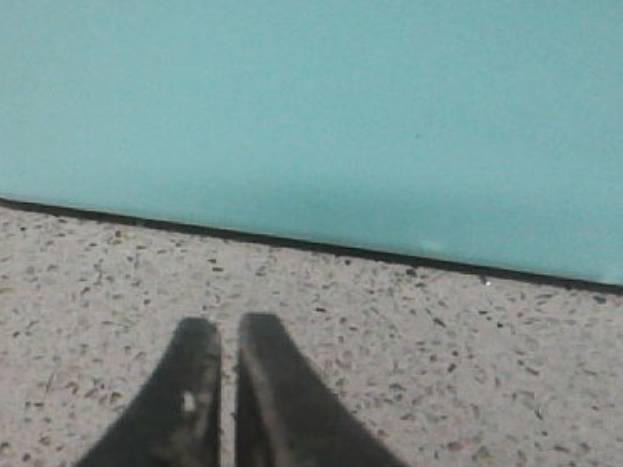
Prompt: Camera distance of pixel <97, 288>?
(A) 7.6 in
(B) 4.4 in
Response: A

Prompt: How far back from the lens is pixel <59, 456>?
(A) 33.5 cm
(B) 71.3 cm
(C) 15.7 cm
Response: C

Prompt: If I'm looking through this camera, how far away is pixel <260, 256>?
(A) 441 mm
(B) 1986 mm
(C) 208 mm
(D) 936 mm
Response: C

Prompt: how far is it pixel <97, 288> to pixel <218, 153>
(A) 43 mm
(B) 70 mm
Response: A

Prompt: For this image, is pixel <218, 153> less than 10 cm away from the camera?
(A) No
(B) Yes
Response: A

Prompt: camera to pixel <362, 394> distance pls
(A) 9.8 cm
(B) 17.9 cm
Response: B

